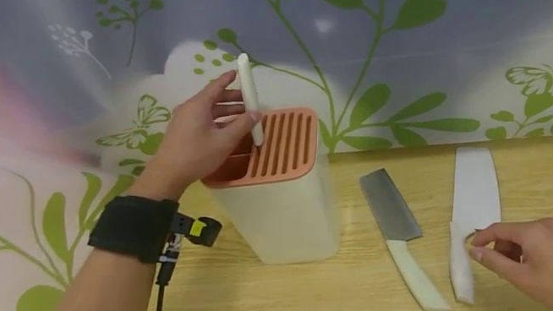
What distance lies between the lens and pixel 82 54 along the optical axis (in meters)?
0.54

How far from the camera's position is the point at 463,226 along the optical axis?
55.8 cm

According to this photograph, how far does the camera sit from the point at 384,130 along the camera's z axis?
2.062 ft

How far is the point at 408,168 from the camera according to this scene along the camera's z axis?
0.67m

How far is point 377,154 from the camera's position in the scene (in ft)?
2.33

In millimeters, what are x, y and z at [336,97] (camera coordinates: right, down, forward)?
(84, -89, 588)

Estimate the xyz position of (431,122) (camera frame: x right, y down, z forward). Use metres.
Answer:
(0.229, -0.053, 0.603)

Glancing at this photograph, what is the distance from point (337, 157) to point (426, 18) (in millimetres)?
336

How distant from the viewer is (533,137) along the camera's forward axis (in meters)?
0.63

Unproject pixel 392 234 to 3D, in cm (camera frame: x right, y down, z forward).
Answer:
(16.1, 12.2, 58.5)

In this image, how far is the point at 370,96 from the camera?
1.907 feet

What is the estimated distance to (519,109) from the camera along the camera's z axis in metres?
0.56

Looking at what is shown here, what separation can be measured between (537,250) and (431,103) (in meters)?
0.29

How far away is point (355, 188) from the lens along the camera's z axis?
667 mm

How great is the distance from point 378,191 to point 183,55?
1.181 ft

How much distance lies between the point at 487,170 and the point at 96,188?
575 millimetres

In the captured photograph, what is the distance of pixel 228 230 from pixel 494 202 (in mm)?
390
